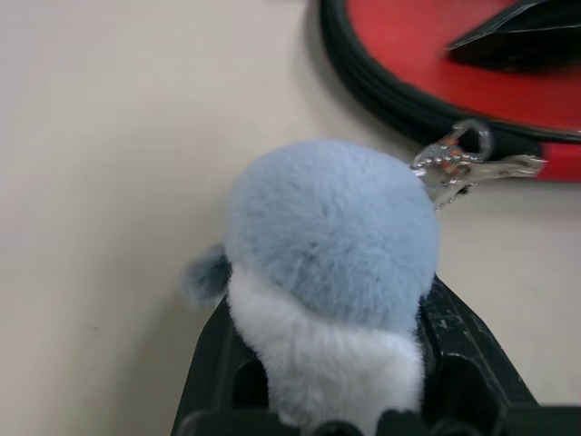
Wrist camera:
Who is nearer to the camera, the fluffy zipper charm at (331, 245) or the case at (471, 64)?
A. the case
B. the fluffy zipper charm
B. the fluffy zipper charm
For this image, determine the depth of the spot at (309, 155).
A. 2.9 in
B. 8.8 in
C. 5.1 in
A. 2.9 in
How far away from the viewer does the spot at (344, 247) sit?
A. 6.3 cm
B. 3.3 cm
A. 6.3 cm
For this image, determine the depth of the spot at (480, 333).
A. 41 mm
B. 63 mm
B. 63 mm
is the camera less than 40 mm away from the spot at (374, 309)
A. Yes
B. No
B. No
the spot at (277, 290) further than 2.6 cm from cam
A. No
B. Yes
B. Yes
